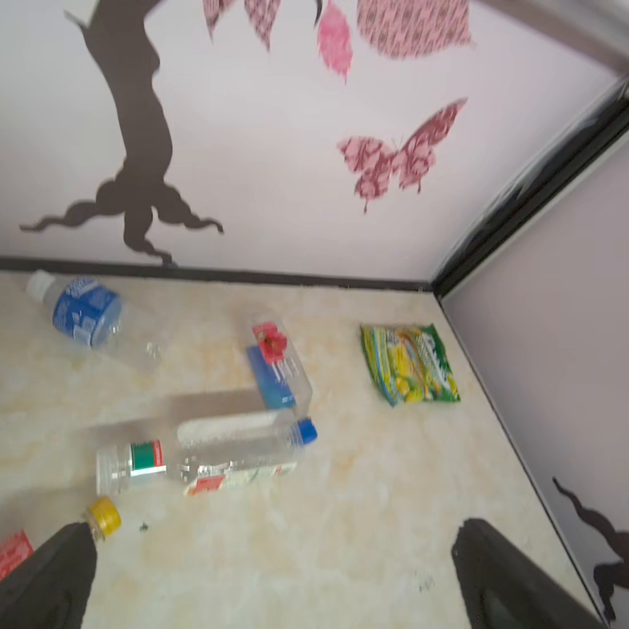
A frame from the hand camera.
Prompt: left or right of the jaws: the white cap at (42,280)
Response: left

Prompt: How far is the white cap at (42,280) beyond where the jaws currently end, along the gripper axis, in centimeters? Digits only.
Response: 33.5

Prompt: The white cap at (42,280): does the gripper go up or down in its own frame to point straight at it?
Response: down

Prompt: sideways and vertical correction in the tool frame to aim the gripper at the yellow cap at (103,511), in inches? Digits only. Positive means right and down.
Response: -5.6, 7.6

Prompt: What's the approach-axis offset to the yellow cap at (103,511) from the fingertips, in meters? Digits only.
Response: 0.169

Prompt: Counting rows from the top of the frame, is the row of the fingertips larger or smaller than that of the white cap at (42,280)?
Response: larger

